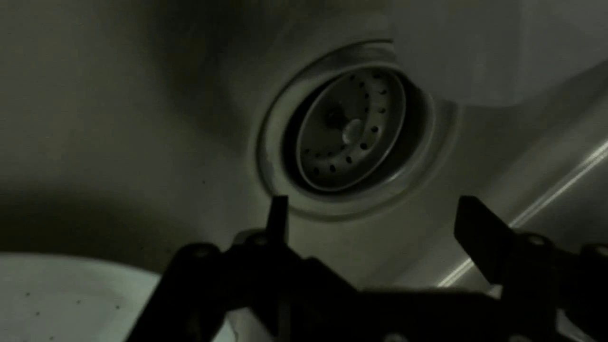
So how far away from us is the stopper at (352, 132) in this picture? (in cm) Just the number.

19

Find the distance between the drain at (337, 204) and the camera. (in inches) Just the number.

9

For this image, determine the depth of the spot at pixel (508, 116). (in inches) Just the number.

8

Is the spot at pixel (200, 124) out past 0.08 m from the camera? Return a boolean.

true

